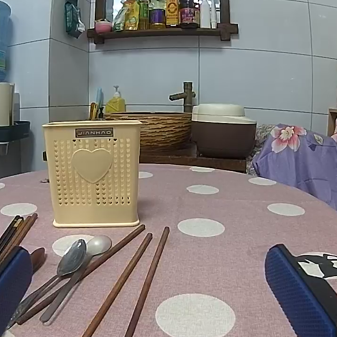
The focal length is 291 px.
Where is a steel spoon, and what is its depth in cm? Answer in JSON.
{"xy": [71, 258], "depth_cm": 30.3}
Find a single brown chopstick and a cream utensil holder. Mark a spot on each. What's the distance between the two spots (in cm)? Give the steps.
Single brown chopstick: pixel (95, 265), depth ≈ 31.4 cm
Cream utensil holder: pixel (95, 173), depth ≈ 41.0 cm
Gap across the image ≈ 10.3 cm
Depth gap = 41.0 − 31.4 = 9.6 cm
Straight-line distance = √(gap across the image² + depth gap²) = √(10.3² + 9.6²) = 14.1 cm
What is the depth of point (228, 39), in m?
1.305
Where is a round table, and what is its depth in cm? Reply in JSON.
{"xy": [241, 261], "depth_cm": 32.4}
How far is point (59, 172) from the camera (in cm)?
40.4
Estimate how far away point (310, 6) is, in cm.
117.0
